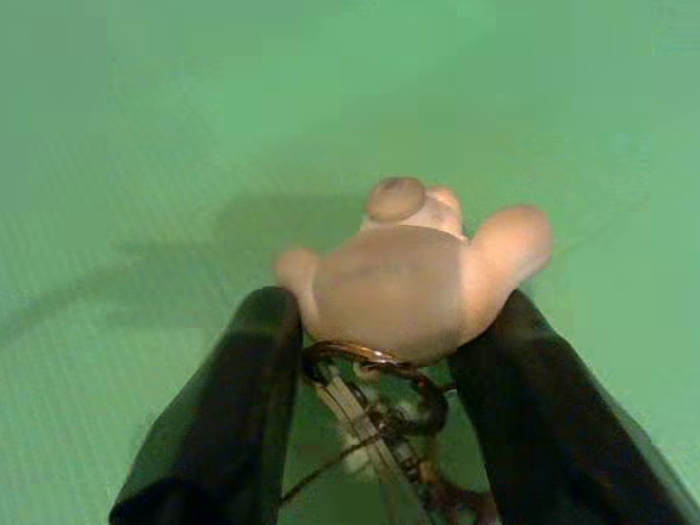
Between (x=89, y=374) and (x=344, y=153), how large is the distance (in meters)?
0.09

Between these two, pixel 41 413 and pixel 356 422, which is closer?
pixel 356 422

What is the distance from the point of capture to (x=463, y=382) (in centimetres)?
8.5

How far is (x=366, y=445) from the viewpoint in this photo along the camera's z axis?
0.292ft

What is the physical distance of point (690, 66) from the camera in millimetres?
139

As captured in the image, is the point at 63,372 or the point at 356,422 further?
the point at 63,372

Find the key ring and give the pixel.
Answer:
(376, 372)

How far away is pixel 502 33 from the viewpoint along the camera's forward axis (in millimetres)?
150

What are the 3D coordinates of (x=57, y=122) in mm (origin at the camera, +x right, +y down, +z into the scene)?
(-95, -46, 158)

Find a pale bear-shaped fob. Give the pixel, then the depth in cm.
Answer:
(406, 277), 8.1 cm

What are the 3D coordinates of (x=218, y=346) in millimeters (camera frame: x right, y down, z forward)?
(-21, 13, 76)

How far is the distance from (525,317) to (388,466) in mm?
36

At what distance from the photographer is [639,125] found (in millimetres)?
133

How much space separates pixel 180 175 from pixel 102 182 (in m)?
0.03

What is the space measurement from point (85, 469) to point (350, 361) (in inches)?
2.74

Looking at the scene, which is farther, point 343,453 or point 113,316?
point 113,316

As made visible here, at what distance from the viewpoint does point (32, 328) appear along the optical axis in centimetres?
12.6

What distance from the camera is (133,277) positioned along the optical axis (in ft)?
0.42

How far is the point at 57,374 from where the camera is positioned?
119 mm
